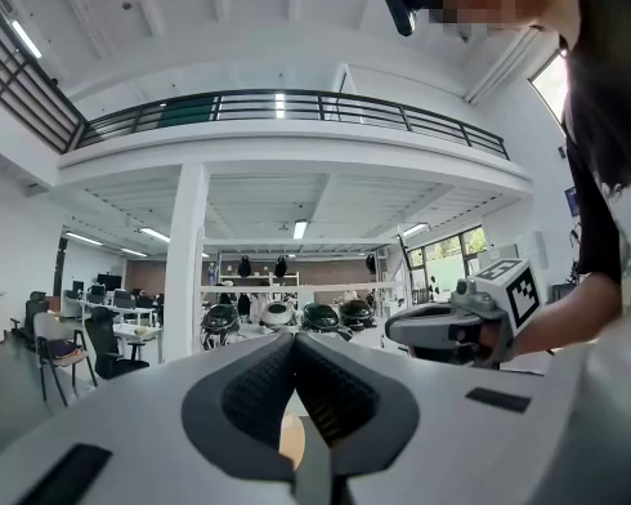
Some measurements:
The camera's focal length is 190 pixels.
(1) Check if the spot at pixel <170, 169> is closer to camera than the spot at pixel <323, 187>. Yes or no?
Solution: Yes
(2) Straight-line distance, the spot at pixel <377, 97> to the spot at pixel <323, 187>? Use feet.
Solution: 7.2
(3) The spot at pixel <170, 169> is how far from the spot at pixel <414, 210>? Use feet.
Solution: 13.1
